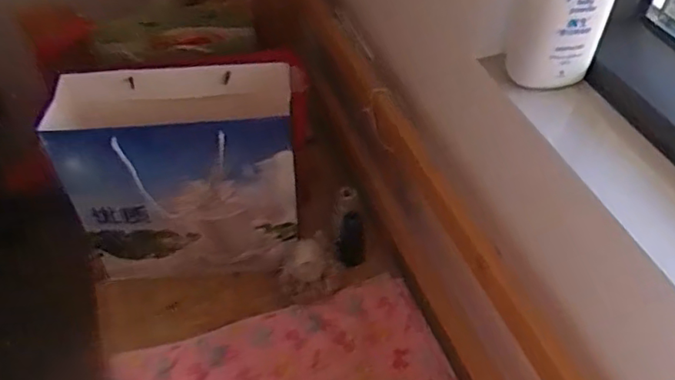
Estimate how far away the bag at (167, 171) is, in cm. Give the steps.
Edge pixels: (38, 133), (291, 133)
True size ≈ 40.1 cm
Size in pixels = 291 − 38 = 253 px
Focal length ≈ 580 px
Distance from the camera = focal length × true size / size in pixels = 580 × 40.1 / 253 = 91.9 cm
